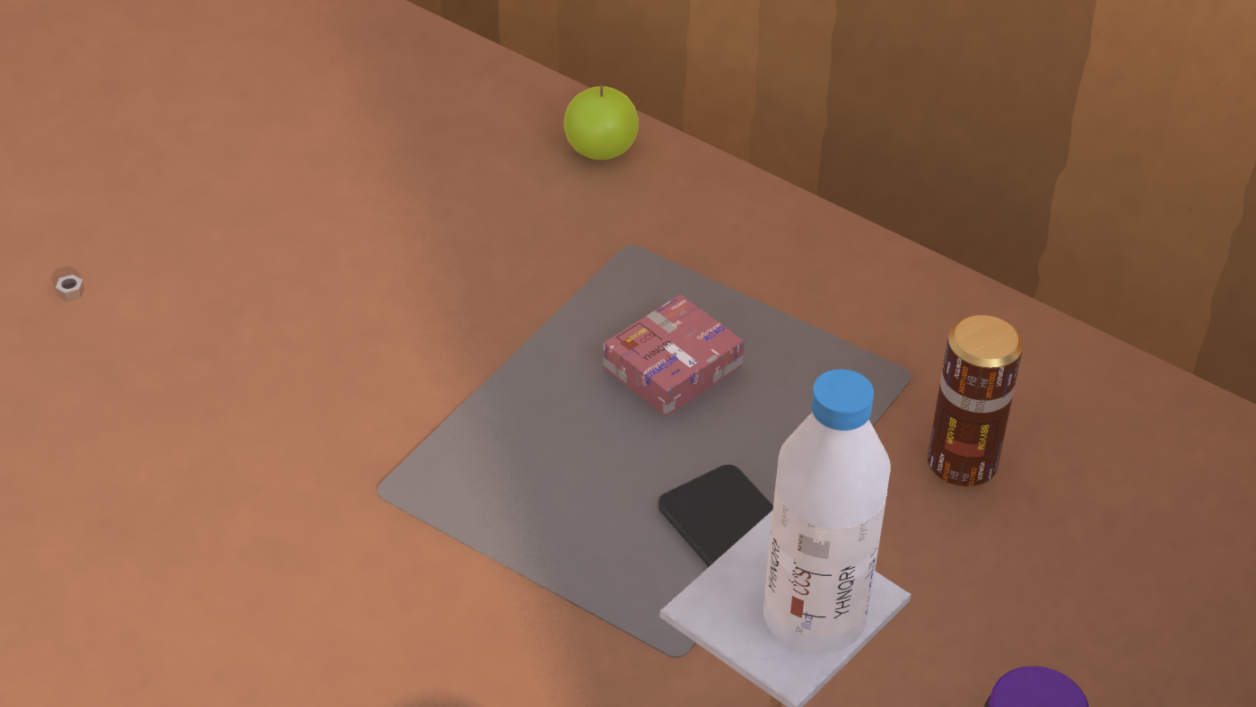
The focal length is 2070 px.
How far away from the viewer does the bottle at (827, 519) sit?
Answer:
The bottle at (827, 519) is at a depth of 1.05 m.
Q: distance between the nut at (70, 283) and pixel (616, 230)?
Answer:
From the nut at (70, 283) to pixel (616, 230) it is 0.45 m.
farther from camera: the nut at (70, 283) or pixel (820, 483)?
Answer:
Of the pair the nut at (70, 283) and pixel (820, 483), the one farther out is the nut at (70, 283).
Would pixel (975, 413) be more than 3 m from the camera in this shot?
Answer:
no
